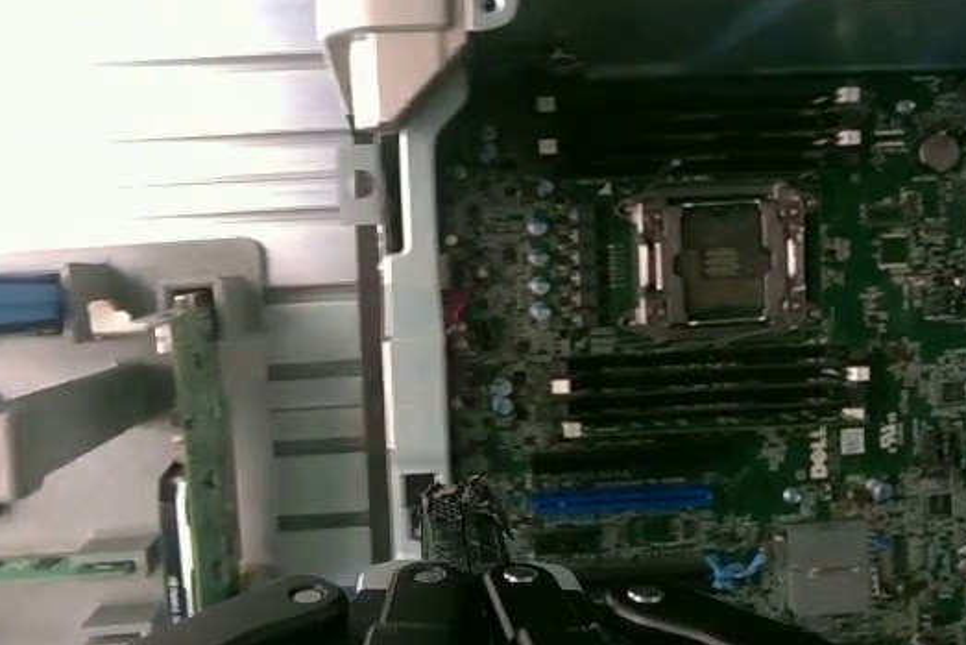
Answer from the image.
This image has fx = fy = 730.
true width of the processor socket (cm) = 8.7
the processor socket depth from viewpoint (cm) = 36.8
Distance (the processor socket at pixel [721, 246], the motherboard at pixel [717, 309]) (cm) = 3.2
